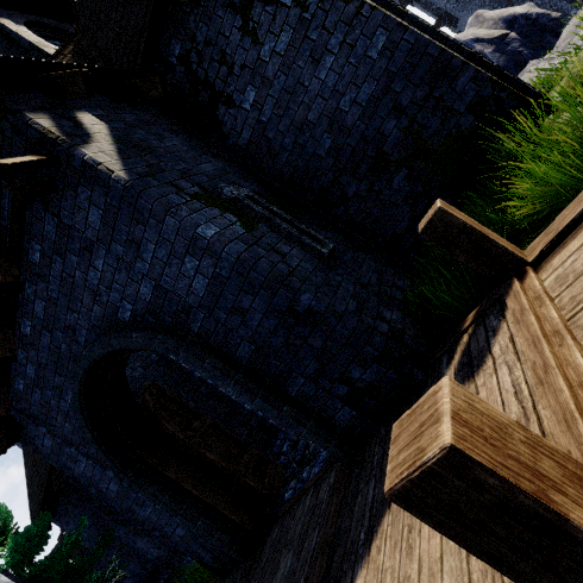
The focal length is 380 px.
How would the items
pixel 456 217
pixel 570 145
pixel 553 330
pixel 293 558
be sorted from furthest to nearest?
pixel 293 558 > pixel 570 145 > pixel 456 217 > pixel 553 330

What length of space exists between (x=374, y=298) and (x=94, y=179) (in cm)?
357

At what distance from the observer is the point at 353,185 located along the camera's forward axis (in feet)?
21.1

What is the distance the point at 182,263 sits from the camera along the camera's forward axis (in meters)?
4.45

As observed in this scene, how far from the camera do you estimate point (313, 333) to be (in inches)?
168

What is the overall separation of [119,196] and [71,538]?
1385cm

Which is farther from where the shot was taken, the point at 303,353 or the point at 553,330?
the point at 303,353

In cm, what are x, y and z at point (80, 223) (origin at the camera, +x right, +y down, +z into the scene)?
(-255, -83, 469)

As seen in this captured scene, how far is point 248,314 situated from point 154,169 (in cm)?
215

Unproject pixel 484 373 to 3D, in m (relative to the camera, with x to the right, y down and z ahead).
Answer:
(1.58, 0.66, 3.07)

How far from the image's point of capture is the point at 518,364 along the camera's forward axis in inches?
107

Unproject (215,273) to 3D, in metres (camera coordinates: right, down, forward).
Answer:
(-0.85, -0.21, 4.35)

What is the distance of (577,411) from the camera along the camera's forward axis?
1972mm

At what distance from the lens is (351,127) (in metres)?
6.06

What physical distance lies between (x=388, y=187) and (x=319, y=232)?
54.7 inches

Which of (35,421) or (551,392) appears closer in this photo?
(551,392)

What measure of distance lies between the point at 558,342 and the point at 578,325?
211 mm

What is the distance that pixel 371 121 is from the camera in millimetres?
5925

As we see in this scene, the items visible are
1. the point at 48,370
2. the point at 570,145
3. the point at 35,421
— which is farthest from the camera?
the point at 35,421

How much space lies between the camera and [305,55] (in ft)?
19.2

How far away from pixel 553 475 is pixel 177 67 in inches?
295

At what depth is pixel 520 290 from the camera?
3.25 metres

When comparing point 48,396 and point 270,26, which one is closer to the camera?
point 270,26
